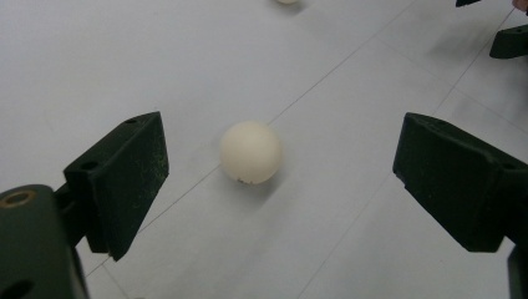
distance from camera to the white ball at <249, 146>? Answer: Roughly 15.7 centimeters
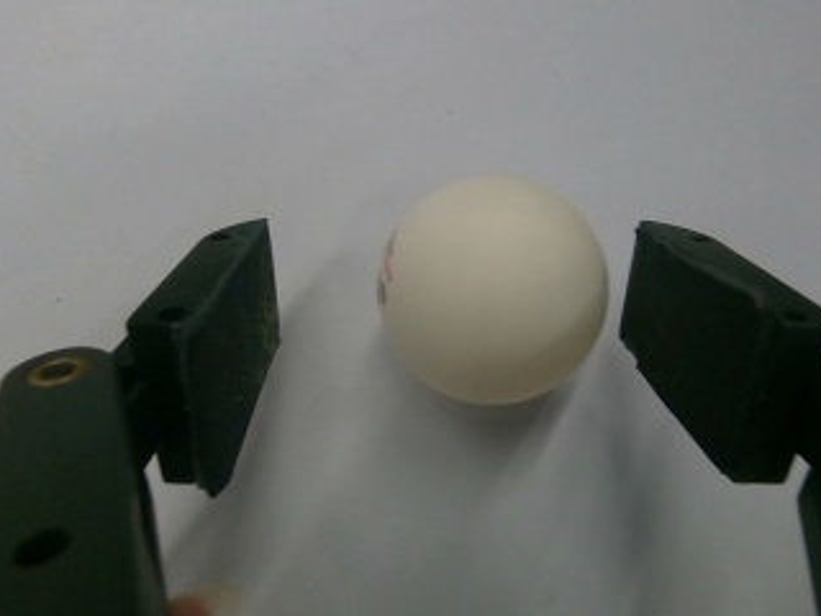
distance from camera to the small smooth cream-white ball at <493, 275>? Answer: Roughly 7.9 centimeters
